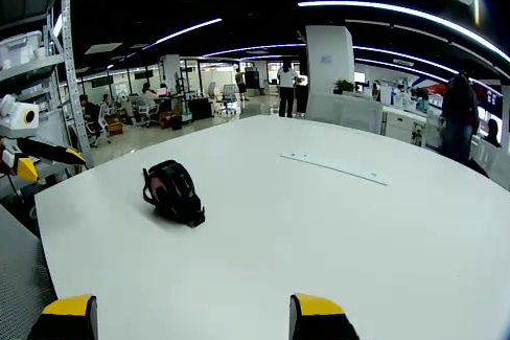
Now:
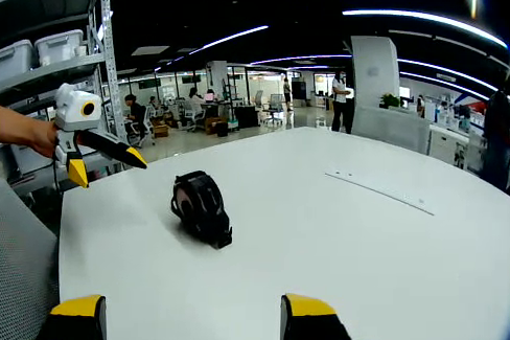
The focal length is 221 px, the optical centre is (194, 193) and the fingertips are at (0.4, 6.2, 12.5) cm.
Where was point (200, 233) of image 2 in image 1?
[175, 215]
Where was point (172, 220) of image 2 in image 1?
[146, 207]
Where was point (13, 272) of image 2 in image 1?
[2, 275]
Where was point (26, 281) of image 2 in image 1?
[19, 283]
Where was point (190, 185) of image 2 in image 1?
[164, 173]
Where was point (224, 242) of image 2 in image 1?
[199, 220]
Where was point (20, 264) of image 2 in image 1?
[8, 266]
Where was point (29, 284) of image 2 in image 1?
[22, 285]
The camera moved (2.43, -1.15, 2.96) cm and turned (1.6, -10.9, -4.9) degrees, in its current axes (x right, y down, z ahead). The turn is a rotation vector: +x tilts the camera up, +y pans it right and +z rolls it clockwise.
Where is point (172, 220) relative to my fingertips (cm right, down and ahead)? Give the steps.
Same point in image 1: (146, 207)
Lens distortion: small
With the camera's turn undone = (146, 207) rotated by (-1.6, 10.9, 4.9) degrees = (187, 211)
Parallax in x = 187 - 172 = 15 px
Pixels from centre = 187 - 194 = -7 px
Depth = (focal length · move right - pixels from centre · move ahead) / parallax = (221 · 2.43 - (-7) · 2.96) / 15 = (537.03 - (-20.72)) / 15 = 557.75 / 15 = 37.2 cm
Right of the camera = (x - centre x) · depth / focal length = (172 - 194) · 37.2 / 221 = -3.7 cm
Down from the camera = (y - centre y) · depth / focal length = (220 - 193) · 37.2 / 221 = 4.5 cm
From the fingertips = (right, down, depth) - fingertips = (-3.7, 4.5, 37.2) - (0.4, 6.2, 12.5) = (-4.1, -1.7, 24.7) cm
Would closing now pinch that exact spot? no
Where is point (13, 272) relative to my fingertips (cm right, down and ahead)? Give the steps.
Same point in image 1: (2, 275)
Lens distortion: significant, but it mostly cancels in the depth
With the camera's turn undone = (2, 275) rotated by (-1.6, 10.9, 4.9) degrees = (59, 258)
Parallax in x = 59 - 13 = 46 px
Pixels from centre = 59 - 194 = -135 px
Depth = (focal length · move right - pixels from centre · move ahead) / parallax = (221 · 2.43 - (-135) · 2.96) / 46 = (537.03 - (-399.6)) / 46 = 936.63 / 46 = 20.4 cm
Right of the camera ≈ -23.9 cm
Down from the camera ≈ 10.4 cm
From the fingertips = (right, down, depth) - fingertips = (-23.9, 10.4, 20.4) - (0.4, 6.2, 12.5) = (-24.3, 4.2, 7.9) cm
Would closing now pinch that exact spot? no
